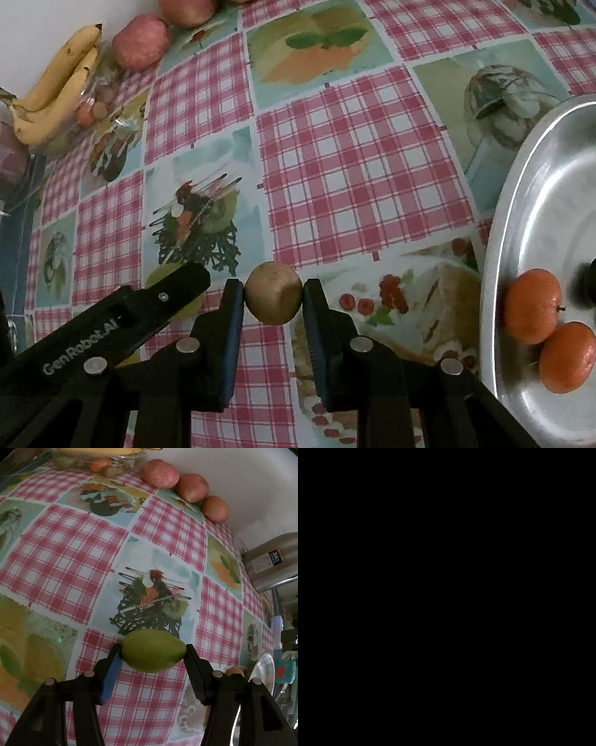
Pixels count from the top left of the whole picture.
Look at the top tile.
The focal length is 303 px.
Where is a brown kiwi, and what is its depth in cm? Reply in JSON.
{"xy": [273, 297], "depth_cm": 10.8}
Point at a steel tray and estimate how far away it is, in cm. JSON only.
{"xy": [517, 216], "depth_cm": 11.2}
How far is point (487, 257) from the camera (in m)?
0.10
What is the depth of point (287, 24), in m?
0.25
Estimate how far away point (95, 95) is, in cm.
32.6
